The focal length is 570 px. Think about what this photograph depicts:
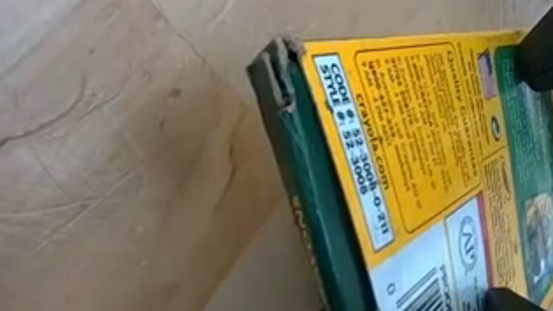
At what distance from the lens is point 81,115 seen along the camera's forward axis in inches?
3.22

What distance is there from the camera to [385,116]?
0.265 ft

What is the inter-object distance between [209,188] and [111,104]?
19 mm

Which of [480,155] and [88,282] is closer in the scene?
[88,282]

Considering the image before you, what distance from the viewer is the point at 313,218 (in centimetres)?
7.1

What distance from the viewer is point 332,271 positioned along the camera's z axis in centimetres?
7.1

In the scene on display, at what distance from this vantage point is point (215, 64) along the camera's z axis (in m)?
0.093

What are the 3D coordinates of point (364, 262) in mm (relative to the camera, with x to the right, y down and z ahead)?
(11, 14, 72)

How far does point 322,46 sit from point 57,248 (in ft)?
0.143

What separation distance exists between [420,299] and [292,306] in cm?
2.9

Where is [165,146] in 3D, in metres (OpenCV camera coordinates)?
(-0.016, -0.001, 0.088)

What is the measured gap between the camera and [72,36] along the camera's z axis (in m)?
0.081

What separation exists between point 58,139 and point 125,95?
0.035 feet

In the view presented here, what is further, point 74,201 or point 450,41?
point 450,41

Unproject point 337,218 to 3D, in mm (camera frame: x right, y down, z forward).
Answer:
(8, 8, 71)

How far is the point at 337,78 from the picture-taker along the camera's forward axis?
0.075 meters

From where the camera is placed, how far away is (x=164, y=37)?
88mm

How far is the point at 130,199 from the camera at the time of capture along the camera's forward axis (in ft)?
0.280

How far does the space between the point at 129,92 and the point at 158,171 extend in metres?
0.012

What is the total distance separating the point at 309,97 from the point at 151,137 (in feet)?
0.092

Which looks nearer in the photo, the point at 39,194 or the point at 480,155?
the point at 39,194
